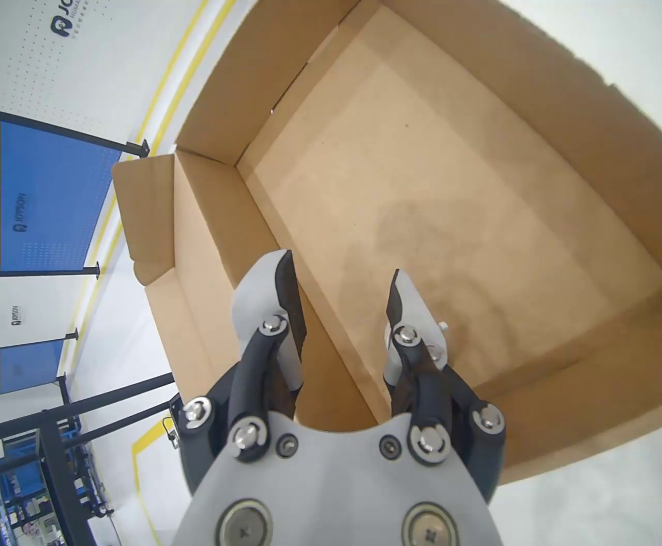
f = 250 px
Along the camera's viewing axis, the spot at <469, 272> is 158 millimeters out.
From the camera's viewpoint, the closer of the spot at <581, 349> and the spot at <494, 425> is the spot at <494, 425>.
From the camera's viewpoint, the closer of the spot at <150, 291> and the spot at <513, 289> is the spot at <513, 289>.
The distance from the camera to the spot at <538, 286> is 138 millimeters.
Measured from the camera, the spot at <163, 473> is 1822 millimeters away.
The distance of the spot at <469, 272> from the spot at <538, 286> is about 37 millimeters.
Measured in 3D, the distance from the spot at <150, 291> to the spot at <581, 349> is 466 millimeters.
